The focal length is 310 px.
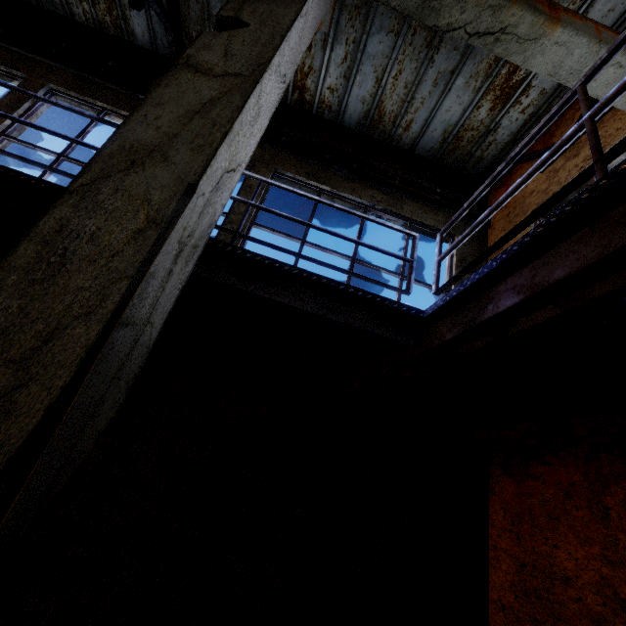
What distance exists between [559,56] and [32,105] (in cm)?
779

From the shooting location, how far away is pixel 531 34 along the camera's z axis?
3561 mm

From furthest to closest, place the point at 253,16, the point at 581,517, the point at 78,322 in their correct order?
the point at 581,517, the point at 253,16, the point at 78,322

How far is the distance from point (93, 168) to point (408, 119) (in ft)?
21.6

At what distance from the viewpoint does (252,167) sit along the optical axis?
5691mm

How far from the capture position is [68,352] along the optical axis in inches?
42.8

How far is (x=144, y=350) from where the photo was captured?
1.51 m

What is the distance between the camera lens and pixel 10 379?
3.34 ft

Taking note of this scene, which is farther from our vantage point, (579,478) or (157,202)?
(579,478)

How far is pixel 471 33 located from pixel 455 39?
189cm

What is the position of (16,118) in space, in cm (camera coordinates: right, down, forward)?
(-200, -131, 211)

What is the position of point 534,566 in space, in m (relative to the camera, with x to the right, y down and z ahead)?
(2.40, 2.74, 3.38)

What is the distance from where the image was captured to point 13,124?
16.5ft

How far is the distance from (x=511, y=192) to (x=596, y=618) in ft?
12.4

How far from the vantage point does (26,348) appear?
3.49 ft

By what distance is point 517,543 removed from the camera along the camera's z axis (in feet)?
12.0

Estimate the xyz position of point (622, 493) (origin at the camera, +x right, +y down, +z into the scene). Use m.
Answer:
(2.81, 1.64, 2.84)

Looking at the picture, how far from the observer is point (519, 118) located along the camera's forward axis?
583 cm

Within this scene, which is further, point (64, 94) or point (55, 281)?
point (64, 94)

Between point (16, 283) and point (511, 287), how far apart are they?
2114 mm

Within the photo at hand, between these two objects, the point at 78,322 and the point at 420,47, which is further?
the point at 420,47

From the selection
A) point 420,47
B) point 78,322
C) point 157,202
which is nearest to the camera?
point 78,322

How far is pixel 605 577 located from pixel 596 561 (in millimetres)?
119
